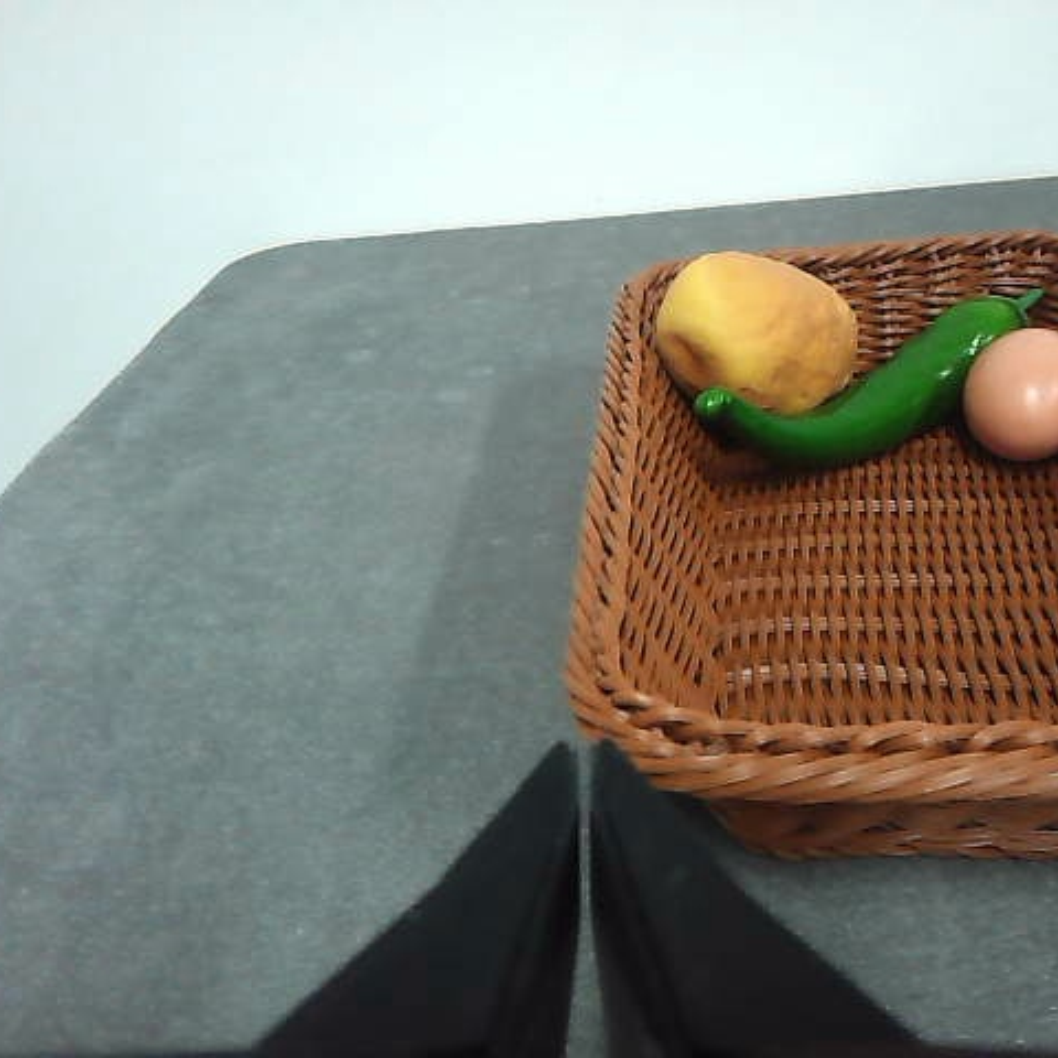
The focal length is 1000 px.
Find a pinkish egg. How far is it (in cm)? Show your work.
Location: (1030, 391)
Endpoints: (1029, 329), (1029, 461)
Apparent size = 461 − 329 = 132 px
True size ≈ 4.9 cm
Depth = focal length × true size / apparent size = 1000 × 4.9 / 132 = 37.1 cm
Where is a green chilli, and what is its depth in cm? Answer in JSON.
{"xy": [867, 397], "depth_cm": 36.8}
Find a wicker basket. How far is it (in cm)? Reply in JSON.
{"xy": [922, 772], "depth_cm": 19.2}
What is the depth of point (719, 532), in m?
0.35
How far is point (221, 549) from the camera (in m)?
0.39
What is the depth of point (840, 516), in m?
0.35
